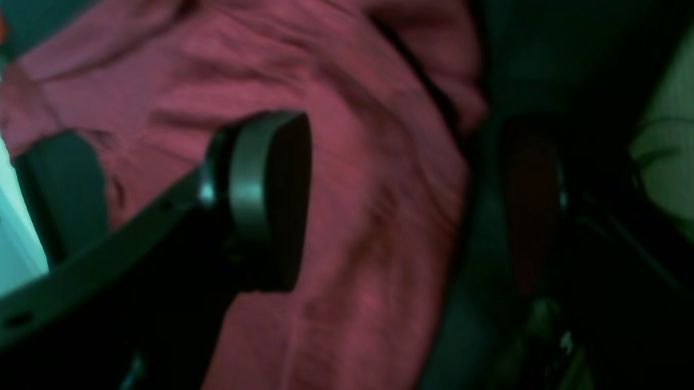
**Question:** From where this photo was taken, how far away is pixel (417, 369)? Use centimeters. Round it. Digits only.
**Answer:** 20

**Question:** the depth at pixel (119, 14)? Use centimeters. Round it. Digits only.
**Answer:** 27

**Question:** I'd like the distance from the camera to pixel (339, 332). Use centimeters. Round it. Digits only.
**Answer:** 22

